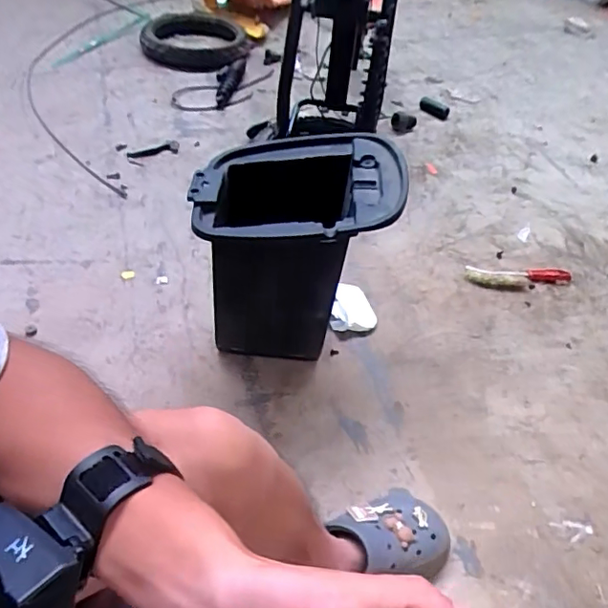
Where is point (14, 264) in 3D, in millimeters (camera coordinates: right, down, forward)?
(-564, -77, 1041)

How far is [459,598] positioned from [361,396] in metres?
0.326

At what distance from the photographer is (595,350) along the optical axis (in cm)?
102.4

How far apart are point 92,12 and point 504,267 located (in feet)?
5.064

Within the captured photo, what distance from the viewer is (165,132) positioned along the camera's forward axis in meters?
1.345

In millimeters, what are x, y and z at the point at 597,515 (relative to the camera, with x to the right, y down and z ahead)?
(439, 317, 801)

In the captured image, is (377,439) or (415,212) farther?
(415,212)

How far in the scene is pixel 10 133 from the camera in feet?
4.329

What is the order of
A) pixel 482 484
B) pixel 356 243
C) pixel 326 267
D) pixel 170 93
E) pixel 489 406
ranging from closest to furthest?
pixel 326 267, pixel 482 484, pixel 489 406, pixel 356 243, pixel 170 93

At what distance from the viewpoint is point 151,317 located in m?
0.980

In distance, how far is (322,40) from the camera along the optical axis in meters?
1.695

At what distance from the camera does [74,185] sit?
46.88 inches

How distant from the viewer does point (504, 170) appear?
4.540 ft

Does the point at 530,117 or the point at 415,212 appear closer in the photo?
the point at 415,212

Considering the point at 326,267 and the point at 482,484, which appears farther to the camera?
the point at 482,484

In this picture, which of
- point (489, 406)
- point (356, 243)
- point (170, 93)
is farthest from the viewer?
point (170, 93)

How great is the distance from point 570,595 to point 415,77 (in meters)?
1.397

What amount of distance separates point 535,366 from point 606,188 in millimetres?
665

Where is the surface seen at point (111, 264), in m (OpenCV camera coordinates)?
(-0.381, -0.078, 1.055)

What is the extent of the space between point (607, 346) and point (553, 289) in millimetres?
155

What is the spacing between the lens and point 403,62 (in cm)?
157.2

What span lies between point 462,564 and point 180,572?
604 mm

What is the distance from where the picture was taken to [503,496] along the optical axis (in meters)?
0.813
